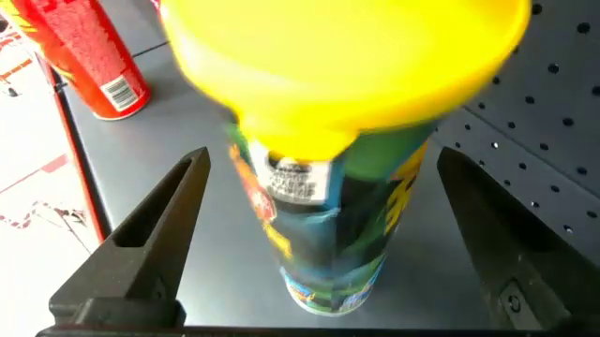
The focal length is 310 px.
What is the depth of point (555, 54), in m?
0.180
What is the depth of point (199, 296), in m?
0.224
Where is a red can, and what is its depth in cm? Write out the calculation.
Pixel: (66, 24)
Opposite edges: (54, 68), (108, 19)
Size in the image = √((108 − 54)² + (68 − 19)²) = 73 px
Physical size ≈ 6.5 cm
Distance = focal length × physical size ÷ size in the image = 310 × 6.5 ÷ 73 = 27.6 cm
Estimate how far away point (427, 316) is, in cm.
21.3
